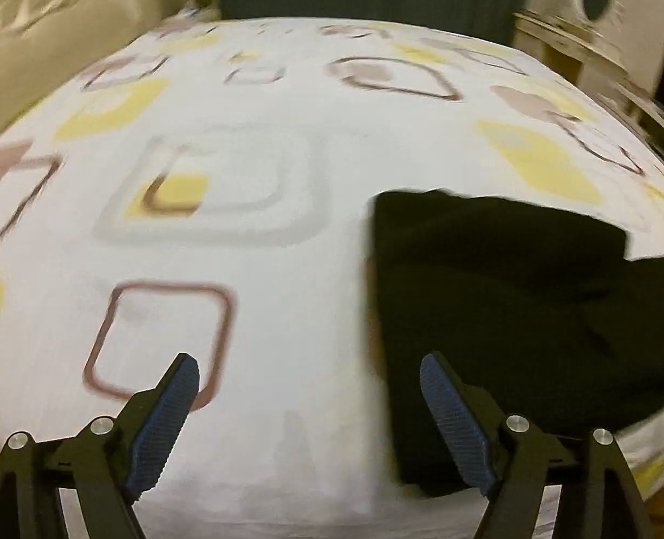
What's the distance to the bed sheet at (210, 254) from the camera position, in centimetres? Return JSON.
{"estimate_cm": 26.1}

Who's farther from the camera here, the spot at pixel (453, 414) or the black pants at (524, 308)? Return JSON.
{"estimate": "black pants at (524, 308)"}

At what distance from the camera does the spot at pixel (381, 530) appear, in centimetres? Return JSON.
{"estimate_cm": 14.2}

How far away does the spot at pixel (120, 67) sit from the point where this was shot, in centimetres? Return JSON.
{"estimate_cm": 69.1}

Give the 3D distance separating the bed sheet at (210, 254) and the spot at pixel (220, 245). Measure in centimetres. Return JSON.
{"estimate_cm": 1.2}

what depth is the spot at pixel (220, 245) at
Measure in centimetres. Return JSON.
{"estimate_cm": 26.7}

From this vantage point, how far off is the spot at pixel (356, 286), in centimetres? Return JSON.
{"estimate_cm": 24.8}

